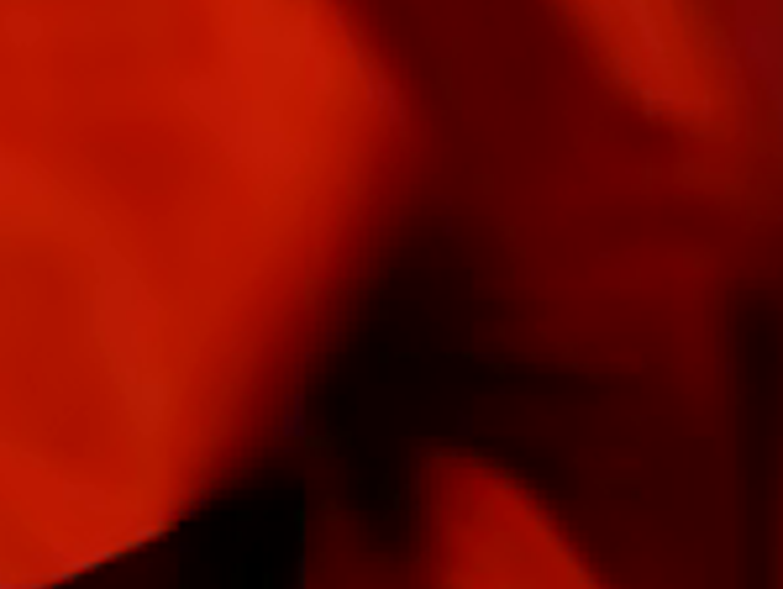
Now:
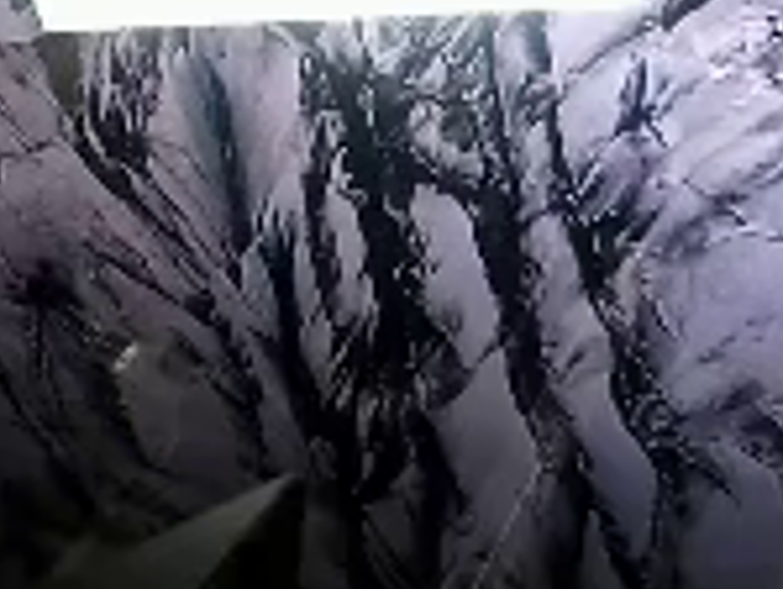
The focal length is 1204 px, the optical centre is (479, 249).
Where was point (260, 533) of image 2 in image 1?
on the gripper
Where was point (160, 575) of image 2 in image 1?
on the gripper
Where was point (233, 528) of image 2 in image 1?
on the gripper
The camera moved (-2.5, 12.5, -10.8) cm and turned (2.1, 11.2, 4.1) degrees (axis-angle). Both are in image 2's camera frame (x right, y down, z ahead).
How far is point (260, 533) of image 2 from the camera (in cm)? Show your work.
Same point in image 1: it moves with the camera, so can't triangulate
Depth ≈ 14.0 cm
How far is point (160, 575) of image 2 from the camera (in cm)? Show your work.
Same point in image 1: it moves with the camera, so can't triangulate
Depth ≈ 12.2 cm
